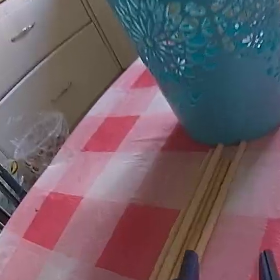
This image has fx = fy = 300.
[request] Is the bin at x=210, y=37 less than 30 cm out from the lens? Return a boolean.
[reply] True
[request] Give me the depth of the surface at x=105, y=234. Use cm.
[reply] The camera is 21.8 cm from the surface at x=105, y=234.
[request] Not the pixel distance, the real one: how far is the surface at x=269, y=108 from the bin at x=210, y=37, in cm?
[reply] That's roughly 7.7 cm.
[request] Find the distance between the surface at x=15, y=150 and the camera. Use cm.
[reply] I'd say 102.6 cm.
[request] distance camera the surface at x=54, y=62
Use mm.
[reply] Looks like 1304 mm.
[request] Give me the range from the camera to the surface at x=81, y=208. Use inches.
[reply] I'd estimate 10.1 in.
